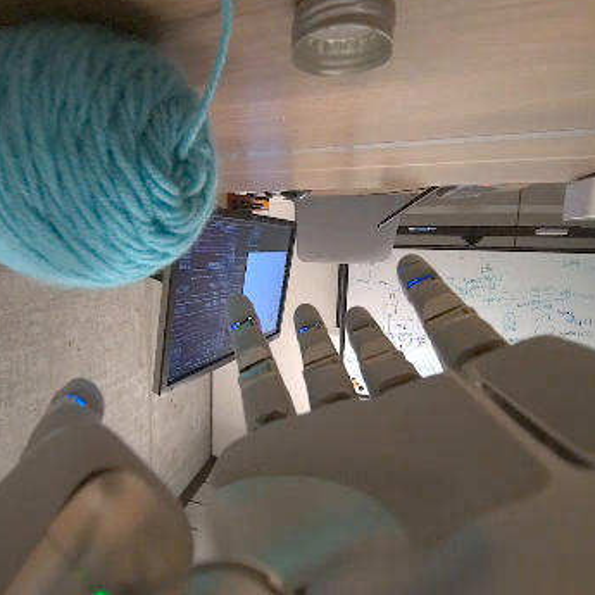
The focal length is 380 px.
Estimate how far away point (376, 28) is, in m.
0.13
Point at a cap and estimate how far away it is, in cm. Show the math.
Location: (345, 25)
Endpoints: (292, 25), (394, 25)
Apparent size = 394 - 292 = 102 px
Real size ≈ 3.5 cm
Depth = focal length * real size / apparent size = 380 * 3.5 / 102 = 13.0 cm
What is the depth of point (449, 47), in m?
0.17
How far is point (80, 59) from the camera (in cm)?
13.2
